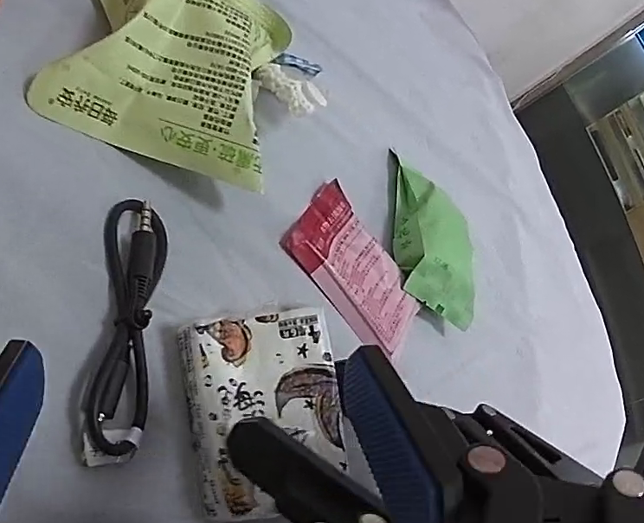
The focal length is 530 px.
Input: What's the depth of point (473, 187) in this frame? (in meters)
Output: It's about 0.405 m away.
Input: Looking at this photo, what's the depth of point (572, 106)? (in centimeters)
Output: Estimated at 217.5 cm.
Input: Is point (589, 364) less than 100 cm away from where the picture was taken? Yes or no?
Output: Yes.
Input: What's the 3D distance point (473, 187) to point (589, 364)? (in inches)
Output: That's roughly 9.6 in.
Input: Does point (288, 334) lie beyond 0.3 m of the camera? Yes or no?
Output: No.
